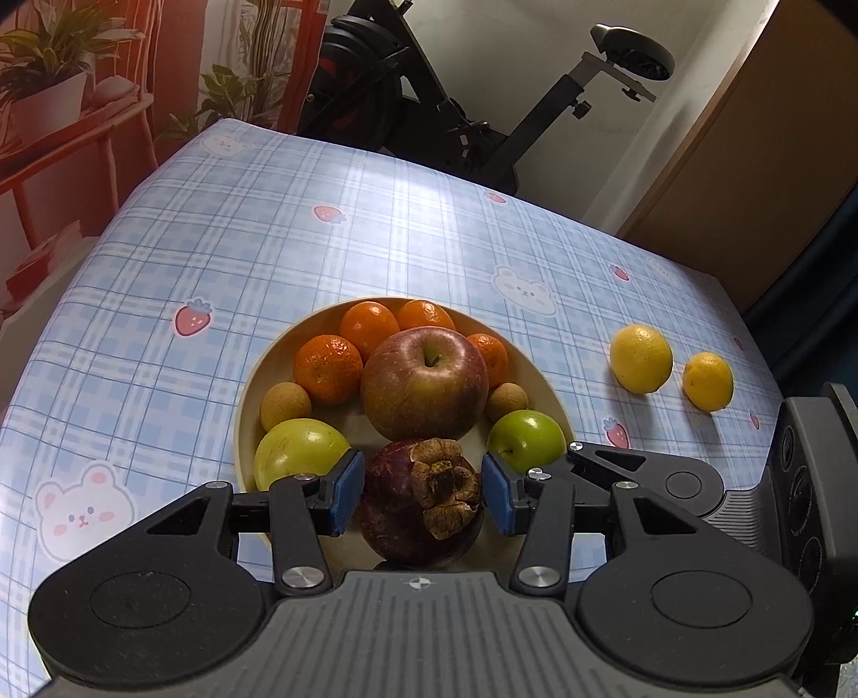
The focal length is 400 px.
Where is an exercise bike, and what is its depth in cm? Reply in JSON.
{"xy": [540, 118], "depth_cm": 83.0}
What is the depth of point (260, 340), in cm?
23.7
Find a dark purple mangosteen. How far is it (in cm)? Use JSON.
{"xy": [421, 505], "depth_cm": 13.7}
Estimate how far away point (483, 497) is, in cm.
14.3
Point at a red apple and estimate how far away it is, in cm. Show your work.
Location: (423, 384)
Edge pixels: (360, 386), (489, 381)
Apparent span = √((489 - 360)² + (386 - 381)²) = 129 px
Physical span ≈ 6.3 cm
Depth = focal length × physical span / apparent span = 400 × 6.3 / 129 = 19.5 cm
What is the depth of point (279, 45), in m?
0.663
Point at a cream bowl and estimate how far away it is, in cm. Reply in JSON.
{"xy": [245, 419], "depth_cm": 18.0}
